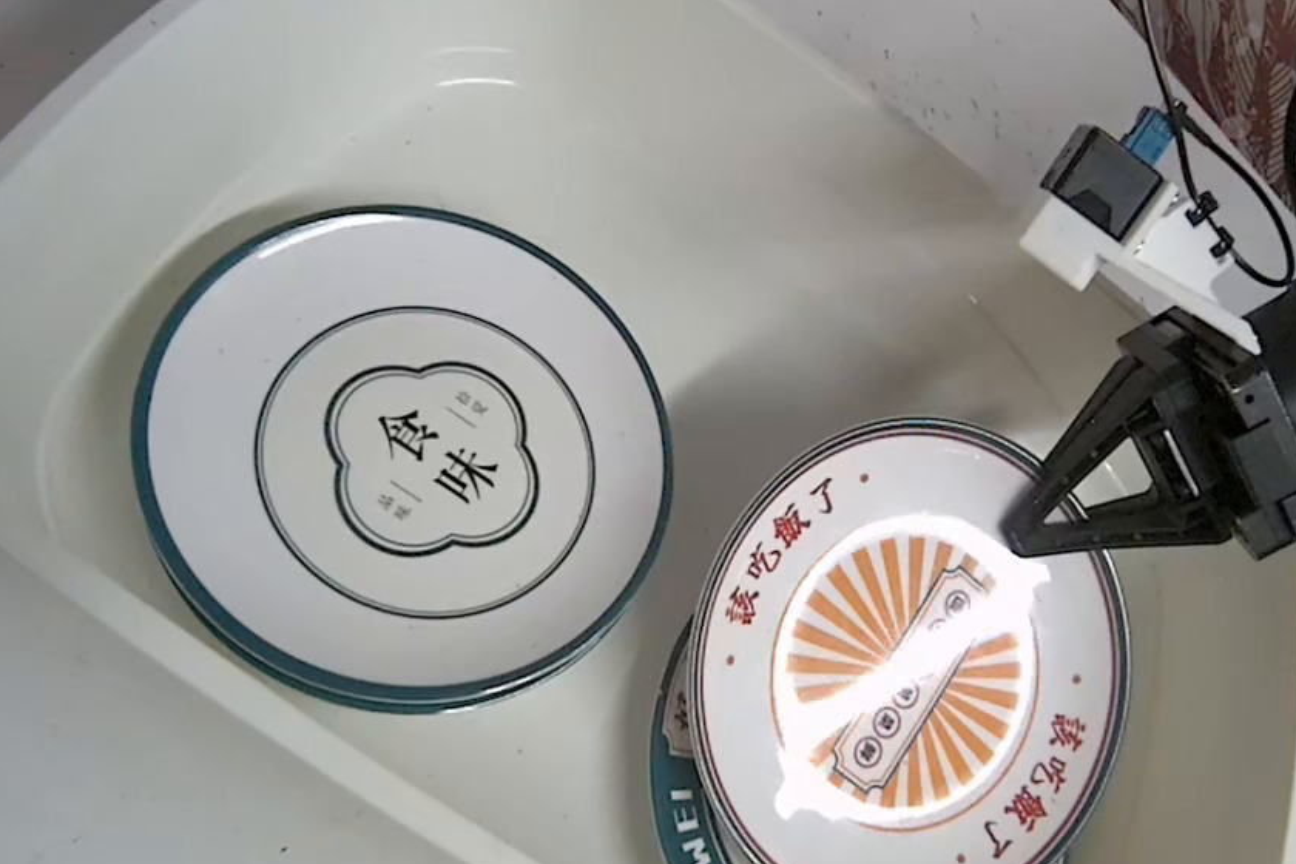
the on-screen vertical direction for getting the lettered plate at (x=400, y=434) to the shiny white plastic bin at (x=440, y=42) is up
To reach the horizontal middle of the picture, the lettered plate at (x=400, y=434) must slide right.
Horizontal centring requires the shiny white plastic bin at (x=440, y=42) to move toward the right.
